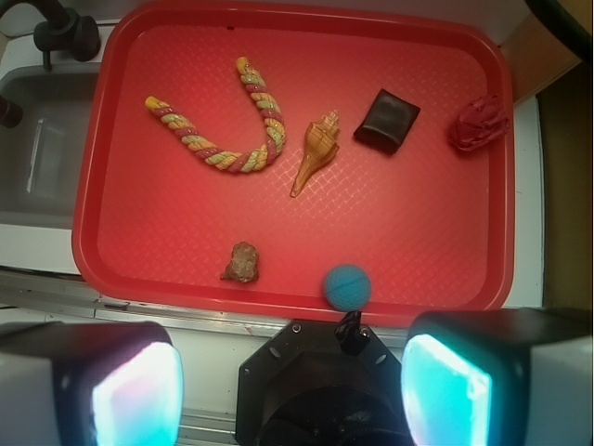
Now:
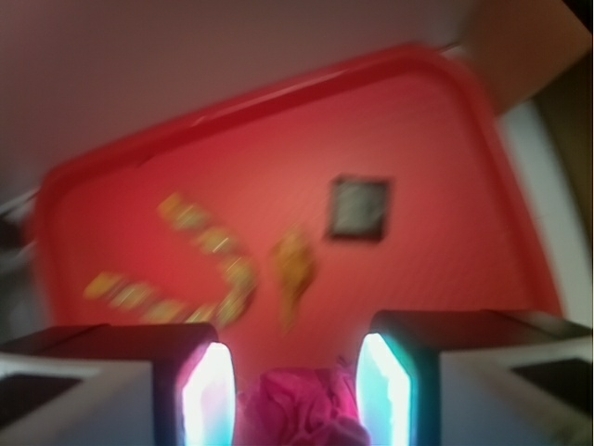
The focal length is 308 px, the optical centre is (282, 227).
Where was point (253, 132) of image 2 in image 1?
[326, 39]
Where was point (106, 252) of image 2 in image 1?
[167, 81]
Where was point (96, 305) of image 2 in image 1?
[140, 118]
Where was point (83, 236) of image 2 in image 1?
[152, 62]
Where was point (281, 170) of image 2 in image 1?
[337, 75]
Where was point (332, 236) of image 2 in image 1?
[356, 138]
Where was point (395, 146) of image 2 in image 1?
[429, 94]
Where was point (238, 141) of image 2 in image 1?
[311, 41]
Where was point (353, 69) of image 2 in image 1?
[419, 26]
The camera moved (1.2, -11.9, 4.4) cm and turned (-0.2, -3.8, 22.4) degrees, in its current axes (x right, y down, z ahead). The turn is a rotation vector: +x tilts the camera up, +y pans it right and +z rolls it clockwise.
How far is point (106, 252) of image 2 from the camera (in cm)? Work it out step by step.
Match in image 1: (167, 81)
Lens distortion: small
Without the rotation = (167, 81) rotated by (0.2, 3.8, -22.4) degrees = (144, 133)
Disparity in y = 133 − 252 = -119 px
Pixels from centre = 133 − 227 = -94 px
Depth = (focal length × move down − pixels from centre × move ahead) ÷ disparity = (308 × (-11.9) − (-94) × 4.4) ÷ (-119) = (-3665.2 − (-413.6)) ÷ (-119) = -3251.6 ÷ (-119) = 27.3 cm
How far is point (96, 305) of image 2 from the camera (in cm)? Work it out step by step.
Match in image 1: (140, 118)
Lens distortion: too large to triangulate
Depth ≈ 26.1 cm
